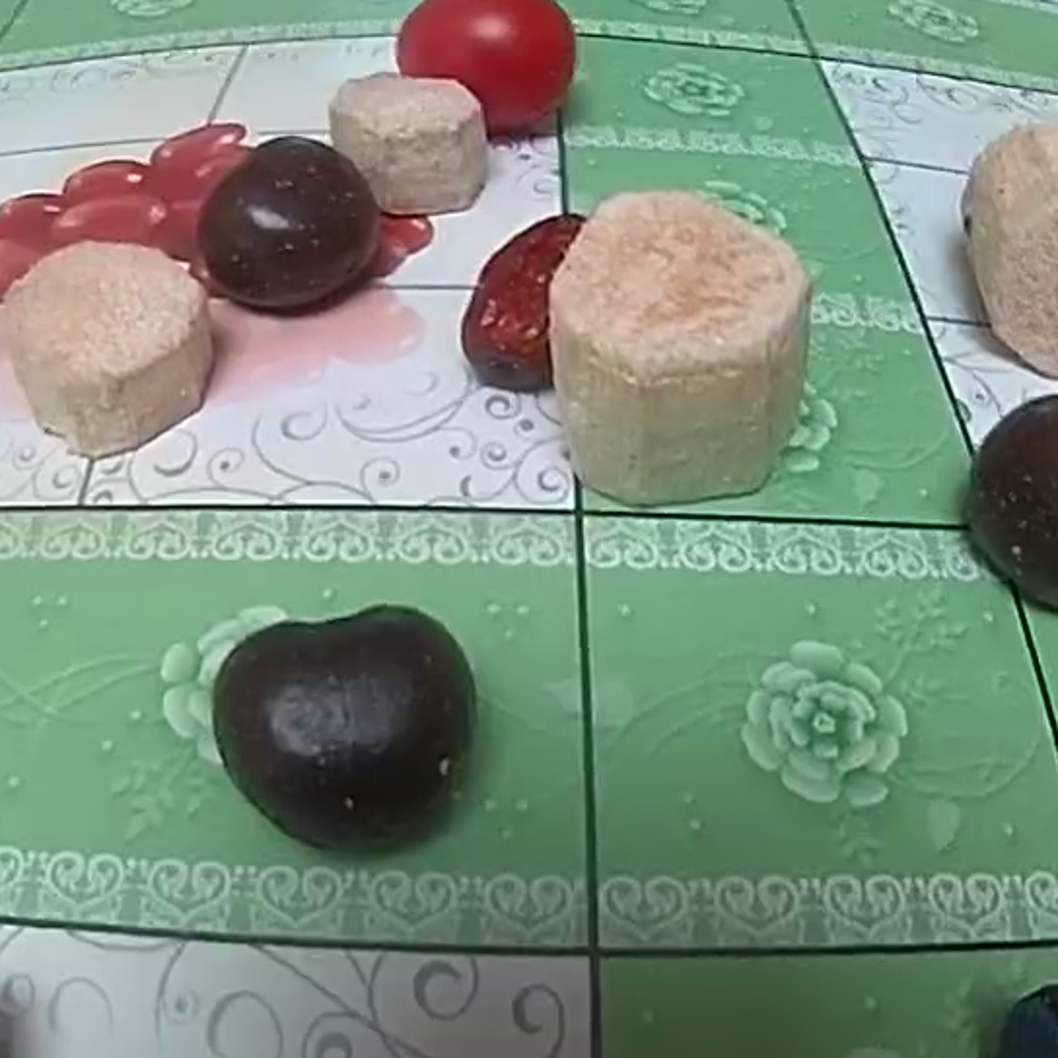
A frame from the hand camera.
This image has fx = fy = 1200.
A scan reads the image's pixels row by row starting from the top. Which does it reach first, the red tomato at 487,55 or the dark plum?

the red tomato

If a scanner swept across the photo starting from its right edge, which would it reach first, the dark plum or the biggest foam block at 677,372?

the biggest foam block

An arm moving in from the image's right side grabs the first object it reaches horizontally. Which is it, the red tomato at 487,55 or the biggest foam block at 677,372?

the biggest foam block

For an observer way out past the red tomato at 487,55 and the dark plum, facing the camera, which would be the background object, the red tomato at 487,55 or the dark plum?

the dark plum

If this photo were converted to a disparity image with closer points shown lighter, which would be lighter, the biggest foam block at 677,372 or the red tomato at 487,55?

the biggest foam block

